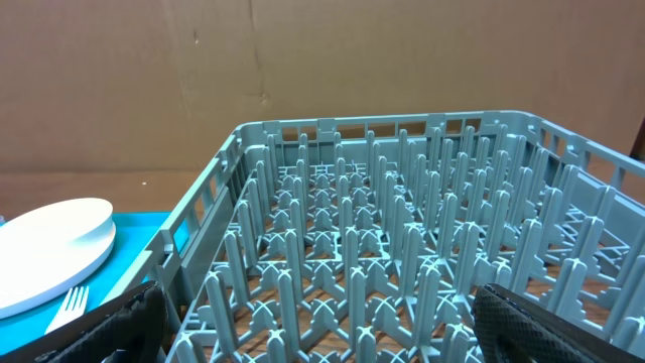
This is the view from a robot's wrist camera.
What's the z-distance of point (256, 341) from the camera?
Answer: Relative to the camera, point (256, 341) sits at a depth of 27.8 centimeters.
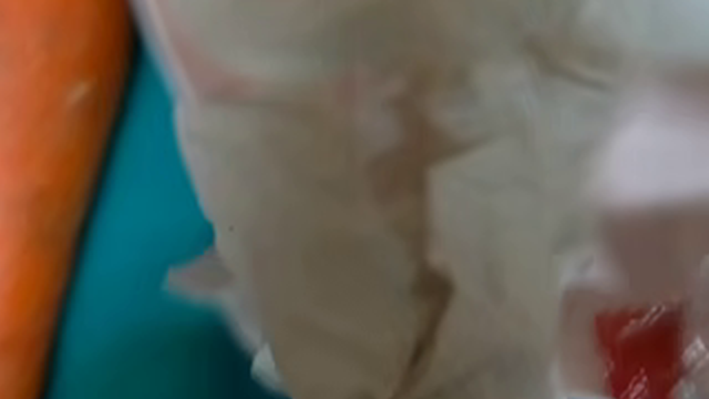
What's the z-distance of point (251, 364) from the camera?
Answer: Relative to the camera, point (251, 364) sits at a depth of 14.8 centimeters.
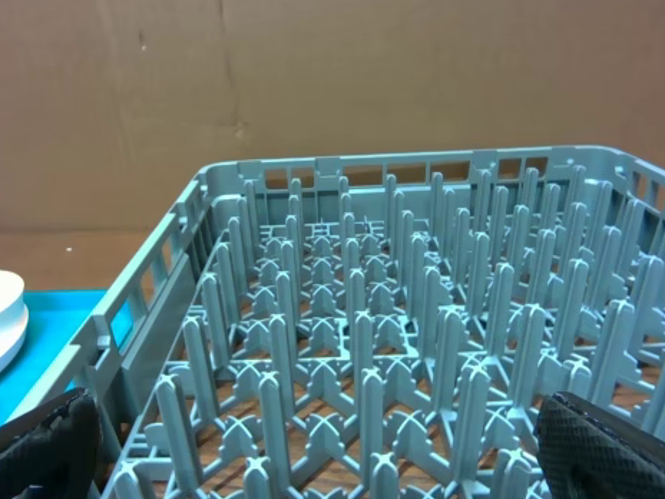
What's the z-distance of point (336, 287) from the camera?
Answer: Relative to the camera, point (336, 287) sits at a depth of 45.7 centimeters.
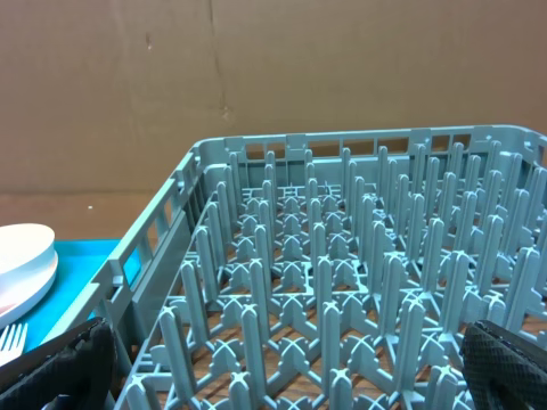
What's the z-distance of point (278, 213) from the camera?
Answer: Relative to the camera, point (278, 213) sits at a depth of 52.7 centimeters.
